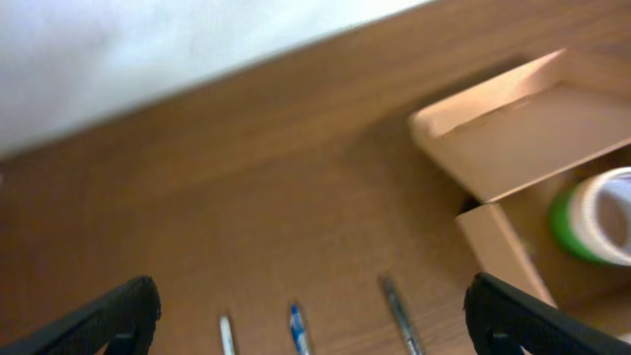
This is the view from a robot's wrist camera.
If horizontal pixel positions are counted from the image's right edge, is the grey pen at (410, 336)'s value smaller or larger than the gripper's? Smaller
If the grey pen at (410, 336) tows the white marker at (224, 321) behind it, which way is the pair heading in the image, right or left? Right
